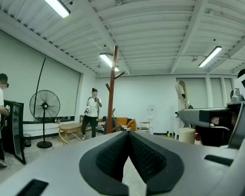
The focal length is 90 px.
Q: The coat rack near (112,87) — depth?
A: I'd estimate 837 millimeters.
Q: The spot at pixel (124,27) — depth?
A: I'd estimate 2042 millimeters.
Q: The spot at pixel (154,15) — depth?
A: I'd estimate 1508 millimeters.
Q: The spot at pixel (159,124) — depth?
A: I'd estimate 4424 millimeters.
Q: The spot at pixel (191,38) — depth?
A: I'd estimate 1772 millimeters.
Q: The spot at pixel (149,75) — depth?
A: I'd estimate 4917 millimeters.
